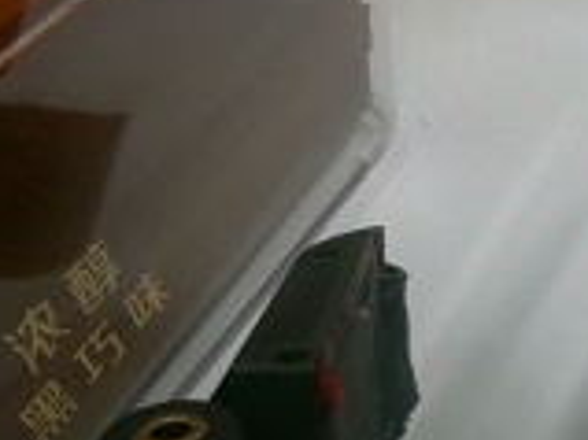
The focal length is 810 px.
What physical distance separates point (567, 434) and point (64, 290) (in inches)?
2.81

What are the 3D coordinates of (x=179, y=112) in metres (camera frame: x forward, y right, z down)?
(0.107, -0.013, -0.013)

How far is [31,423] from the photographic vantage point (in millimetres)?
106

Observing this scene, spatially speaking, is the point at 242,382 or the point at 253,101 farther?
the point at 253,101

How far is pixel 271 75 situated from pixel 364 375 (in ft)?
0.170

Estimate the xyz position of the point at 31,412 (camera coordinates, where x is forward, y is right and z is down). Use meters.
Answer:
(0.106, -0.031, 0.024)

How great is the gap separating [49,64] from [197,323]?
0.169ft

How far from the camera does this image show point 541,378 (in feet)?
0.392

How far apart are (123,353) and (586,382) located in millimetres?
68

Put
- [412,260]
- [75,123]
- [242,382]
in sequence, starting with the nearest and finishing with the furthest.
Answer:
[242,382], [75,123], [412,260]

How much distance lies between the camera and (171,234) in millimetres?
115

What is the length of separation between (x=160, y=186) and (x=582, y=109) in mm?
87

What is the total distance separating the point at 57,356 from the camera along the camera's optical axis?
10.6 centimetres

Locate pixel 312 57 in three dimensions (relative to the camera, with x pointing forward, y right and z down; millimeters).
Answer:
(126, 3, -25)

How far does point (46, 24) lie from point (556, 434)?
0.278 ft

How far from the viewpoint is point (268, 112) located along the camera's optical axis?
0.122 metres

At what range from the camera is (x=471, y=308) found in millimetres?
129

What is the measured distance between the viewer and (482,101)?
15.8cm

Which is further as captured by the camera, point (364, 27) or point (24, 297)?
point (364, 27)

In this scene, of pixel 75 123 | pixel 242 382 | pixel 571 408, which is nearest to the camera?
pixel 242 382

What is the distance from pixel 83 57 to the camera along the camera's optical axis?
0.092 metres

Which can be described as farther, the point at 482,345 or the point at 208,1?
the point at 482,345

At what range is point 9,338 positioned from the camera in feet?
0.322
